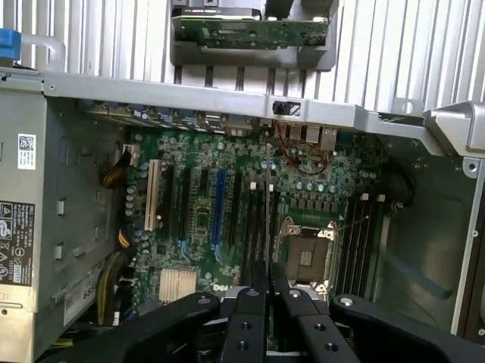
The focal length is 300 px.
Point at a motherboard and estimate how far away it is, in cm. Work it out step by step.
Position in the image: (201, 189)
Edge pixels: (125, 220), (364, 213)
Size in the image = √((364 − 125)² + (220 − 213)²) = 239 px
Physical size ≈ 29.8 cm
Depth = focal length × physical size / size in the image = 300 × 29.8 / 239 = 37.4 cm
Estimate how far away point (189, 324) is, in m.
0.092
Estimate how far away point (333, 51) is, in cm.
37.2
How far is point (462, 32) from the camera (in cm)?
37.8
